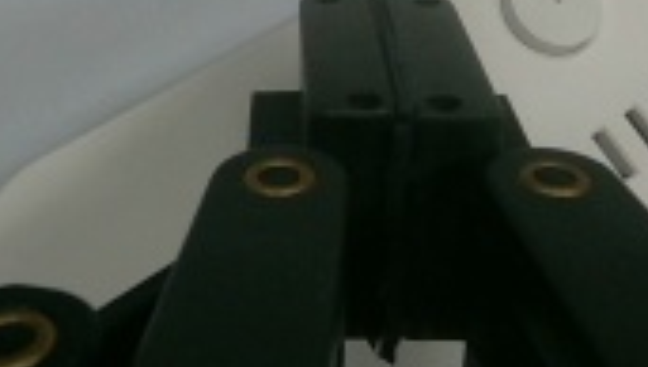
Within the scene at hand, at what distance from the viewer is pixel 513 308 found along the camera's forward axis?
0.08 metres

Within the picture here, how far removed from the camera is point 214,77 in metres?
0.10

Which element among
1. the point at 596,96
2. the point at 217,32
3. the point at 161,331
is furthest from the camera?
the point at 217,32

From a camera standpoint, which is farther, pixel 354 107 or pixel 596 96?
pixel 596 96

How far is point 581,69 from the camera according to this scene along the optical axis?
119mm

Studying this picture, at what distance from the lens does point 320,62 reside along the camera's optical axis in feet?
0.30

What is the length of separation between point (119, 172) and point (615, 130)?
6.9 cm

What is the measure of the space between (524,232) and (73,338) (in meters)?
0.04

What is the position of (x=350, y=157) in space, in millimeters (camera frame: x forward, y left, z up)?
(84, -3, 3)

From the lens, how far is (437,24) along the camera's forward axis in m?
0.10

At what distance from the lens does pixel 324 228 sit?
0.07 metres

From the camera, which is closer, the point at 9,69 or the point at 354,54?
the point at 354,54

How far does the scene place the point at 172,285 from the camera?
0.07 m

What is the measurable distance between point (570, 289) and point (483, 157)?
0.067 feet

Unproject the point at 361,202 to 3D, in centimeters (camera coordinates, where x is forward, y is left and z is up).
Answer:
(8.6, -0.4, -0.2)

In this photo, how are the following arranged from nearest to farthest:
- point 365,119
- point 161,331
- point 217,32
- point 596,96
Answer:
point 161,331 → point 365,119 → point 596,96 → point 217,32

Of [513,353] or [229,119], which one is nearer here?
[513,353]

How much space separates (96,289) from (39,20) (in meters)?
0.07

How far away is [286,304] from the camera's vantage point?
0.06 meters

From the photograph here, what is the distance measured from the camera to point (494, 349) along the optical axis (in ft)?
0.27

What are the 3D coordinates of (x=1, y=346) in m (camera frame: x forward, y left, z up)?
(0.064, 0.025, -0.012)

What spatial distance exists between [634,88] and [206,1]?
7.4 centimetres
